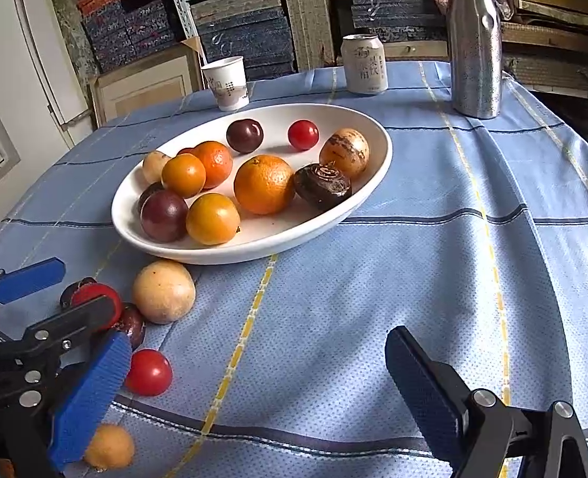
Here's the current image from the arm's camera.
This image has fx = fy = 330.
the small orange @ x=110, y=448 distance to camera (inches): 4.6
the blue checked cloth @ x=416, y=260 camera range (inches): 8.0
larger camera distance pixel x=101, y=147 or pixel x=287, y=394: pixel x=101, y=147
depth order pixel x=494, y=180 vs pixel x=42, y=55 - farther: pixel x=42, y=55
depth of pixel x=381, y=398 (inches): 5.6
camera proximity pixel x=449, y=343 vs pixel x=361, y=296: pixel x=449, y=343
